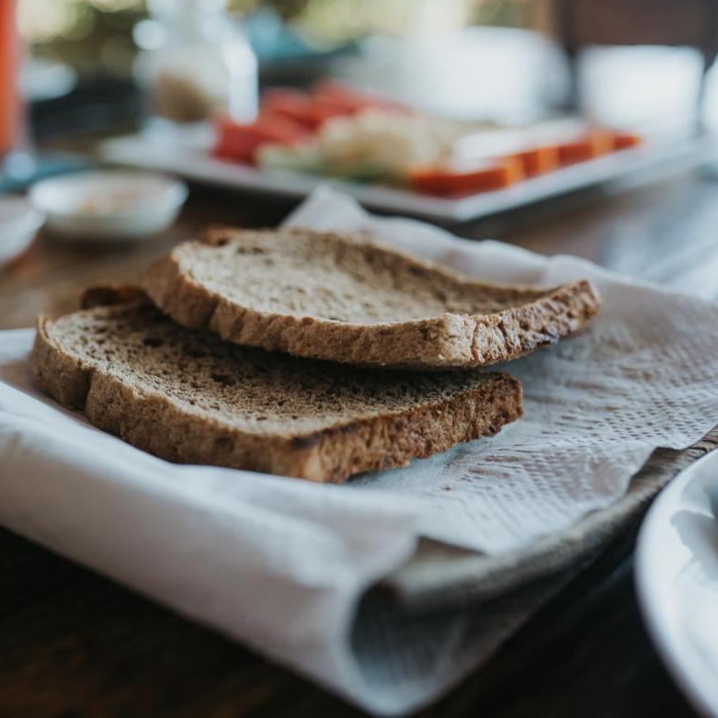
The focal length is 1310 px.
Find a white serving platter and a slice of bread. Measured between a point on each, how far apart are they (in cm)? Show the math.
White serving platter: at (396, 197), depth ≈ 56.4 cm
Slice of bread: at (256, 395), depth ≈ 35.1 cm
Difference across the image ≈ 9.0 cm
Depth difference = 56.4 - 35.1 = 21.3 cm
Distance = √(difference across the image² + depth difference²) = √(9.0² + 21.3²) = 23.1 cm
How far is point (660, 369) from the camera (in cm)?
37.2
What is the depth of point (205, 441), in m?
0.32
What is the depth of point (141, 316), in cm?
40.8
